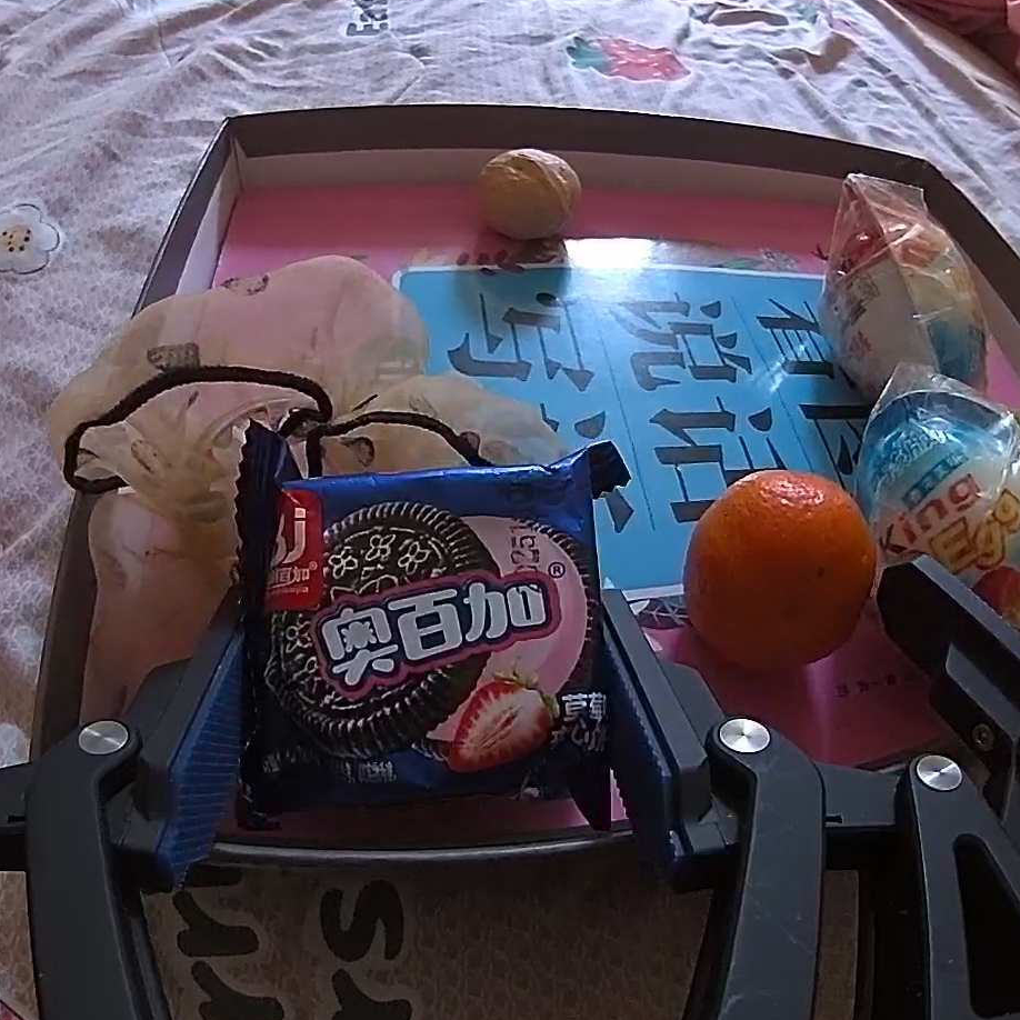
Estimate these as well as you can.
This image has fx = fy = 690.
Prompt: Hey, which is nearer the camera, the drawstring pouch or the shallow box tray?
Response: the drawstring pouch

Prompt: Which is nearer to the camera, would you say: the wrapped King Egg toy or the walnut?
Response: the wrapped King Egg toy

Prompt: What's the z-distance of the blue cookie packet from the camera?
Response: 10.0 cm

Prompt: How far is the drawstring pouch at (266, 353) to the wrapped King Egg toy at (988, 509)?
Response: 13.9 cm

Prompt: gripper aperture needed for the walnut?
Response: 3.3 cm

